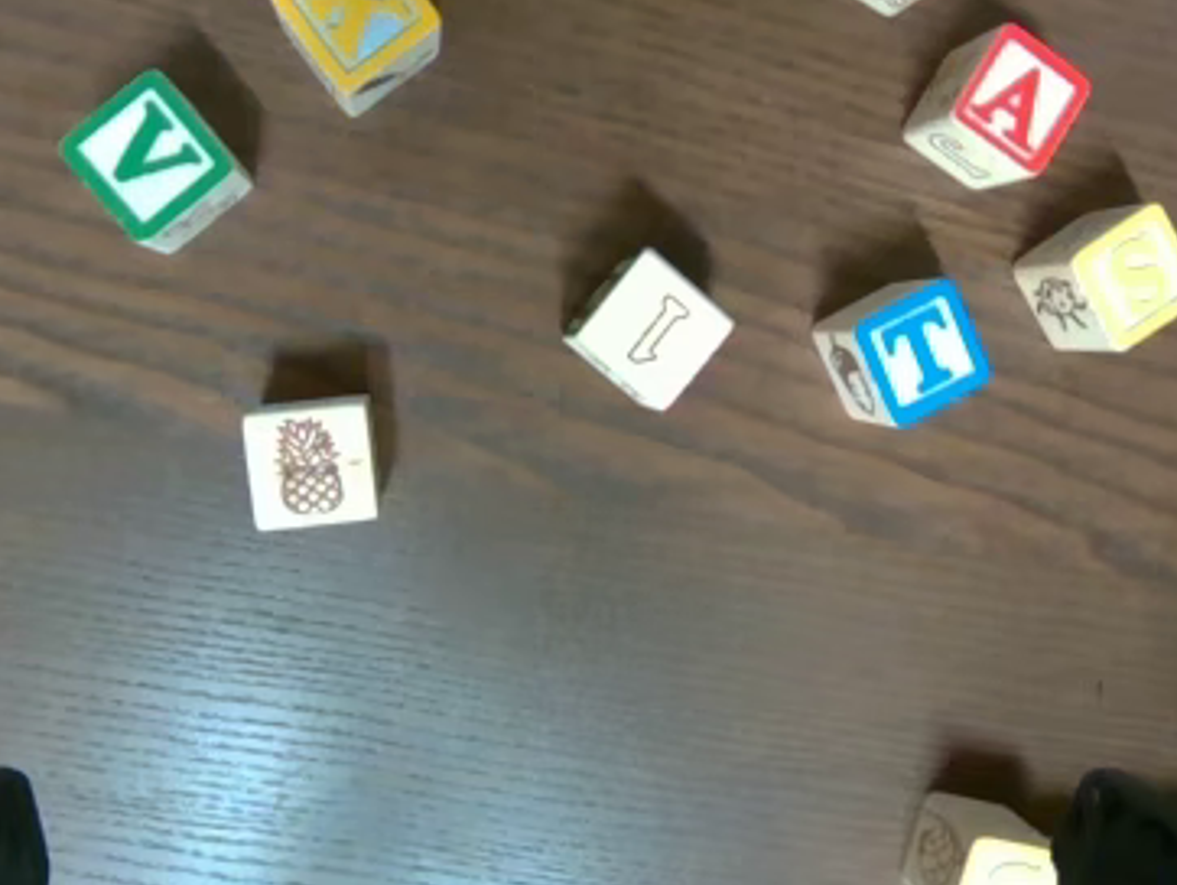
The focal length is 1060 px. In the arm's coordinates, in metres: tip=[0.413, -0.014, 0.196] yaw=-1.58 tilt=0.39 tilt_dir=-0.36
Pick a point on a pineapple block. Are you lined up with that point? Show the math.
Pineapple block: pixel (313, 434)
Where the gripper would land: (435, 517)
Gap right in the picture ≈ -0.031 m
Gap up in the picture ≈ 0.026 m
Picture right, in the arm's axes = (cos(yaw), sin(yaw)) = (cos(-1.58), sin(-1.58)) = (-0.009, -1.000)
Picture up, in the arm's axes = (-sin(yaw), cos(yaw)) = (1.000, -0.009)
Move = gap right × picture right + gap up × picture up = -0.031 × (-0.009, -1.000) + 0.026 × (1.000, -0.009) = (0.026, 0.031) m
New position = tip + move = (0.413, -0.014) + (0.026, 0.031) = (0.439, 0.017) m
Distance to move = √(0.026² + 0.031²) = 0.040 m
Lined up (within 0.02 m)? 0.040 ≥ 0.02, so no
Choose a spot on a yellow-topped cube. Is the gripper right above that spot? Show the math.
Yellow-topped cube: pixel (356, 11)
Where the gripper would land: (435, 517)
Gap right in the picture ≈ -0.021 m
Gap up in the picture ≈ 0.127 m
Picture right, in the arm's axes = (cos(yaw), sin(yaw)) = (cos(-1.58), sin(-1.58)) = (-0.009, -1.000)
Picture up, in the arm's axes = (-sin(yaw), cos(yaw)) = (1.000, -0.009)
Move = gap right × picture right + gap up × picture up = -0.021 × (-0.009, -1.000) + 0.127 × (1.000, -0.009) = (0.127, 0.020) m
New position = tip + move = (0.413, -0.014) + (0.127, 0.020) = (0.540, 0.006) m
Distance to move = √(0.127² + 0.020²) = 0.129 m
Lined up (within 0.02 m)? 0.129 ≥ 0.02, so no
